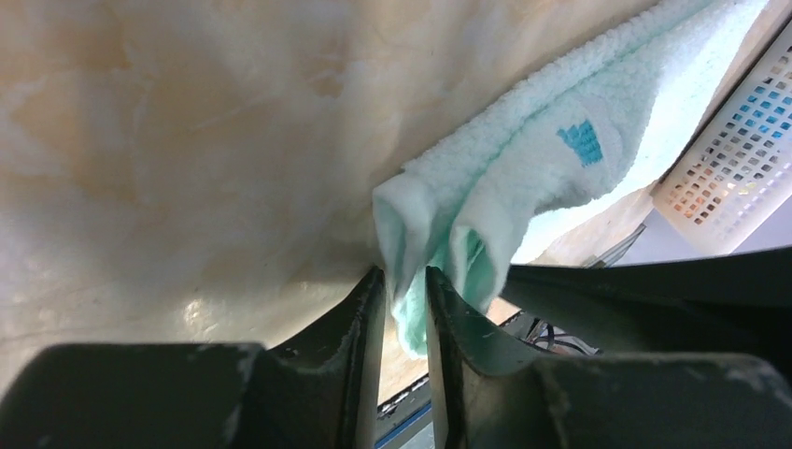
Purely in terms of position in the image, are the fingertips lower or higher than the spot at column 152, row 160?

lower

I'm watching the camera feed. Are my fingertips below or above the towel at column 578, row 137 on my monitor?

below

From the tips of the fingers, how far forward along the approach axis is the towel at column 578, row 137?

3.0 centimeters

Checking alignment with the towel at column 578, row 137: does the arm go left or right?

right

